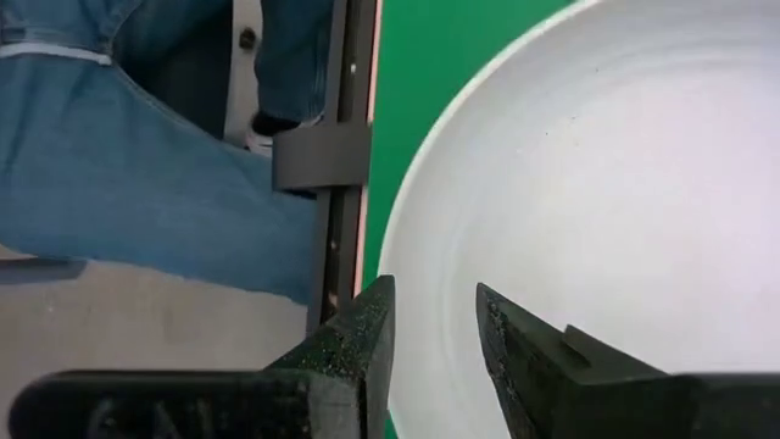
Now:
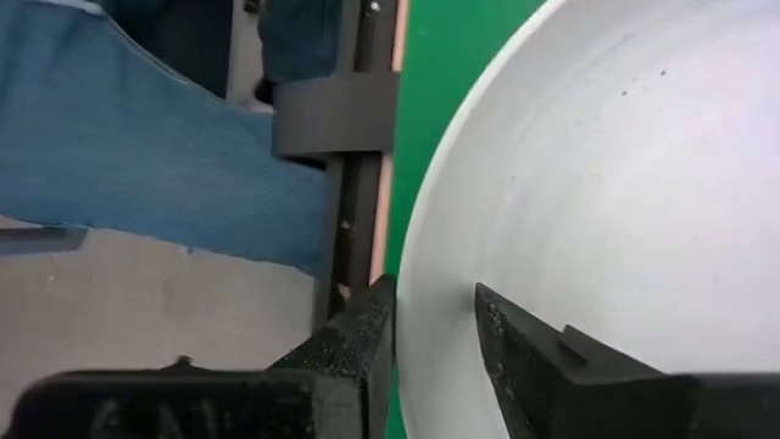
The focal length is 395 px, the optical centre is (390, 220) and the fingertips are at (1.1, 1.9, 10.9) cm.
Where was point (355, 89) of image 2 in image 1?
[338, 137]
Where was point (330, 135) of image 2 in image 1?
[320, 173]
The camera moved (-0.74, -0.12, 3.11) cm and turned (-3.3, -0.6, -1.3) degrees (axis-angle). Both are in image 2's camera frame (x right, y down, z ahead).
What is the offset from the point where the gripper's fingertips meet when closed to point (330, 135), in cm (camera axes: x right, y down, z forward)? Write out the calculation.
In image 1: (320, 173)
Lens distortion: small
Corrected for the turn = (320, 173) rotated by (3.3, 0.6, 1.3) degrees = (325, 148)
Disparity in y = 148 − 135 = 13 px
Pixels from centre = 148 − 220 = -72 px
Depth = (focal length × move down − pixels from centre × move ahead) ÷ disparity = (395 × (-0.12) − (-72) × 3.11) ÷ 13 = (-47.4 − (-223.92)) ÷ 13 = 176.52 ÷ 13 = 13.6 cm
Right of the camera = (x − centre x) × depth ÷ focal length = (330 − 390) × 13.6 ÷ 395 = -2.1 cm
Down from the camera = (y − centre y) × depth ÷ focal length = (135 − 220) × 13.6 ÷ 395 = -2.9 cm
From the fingertips = (right, down, depth) − fingertips = (-2.1, -2.9, 13.6) − (1.1, 1.9, 10.9) = (-3.2, -4.8, 2.7) cm
Between the fingers? no
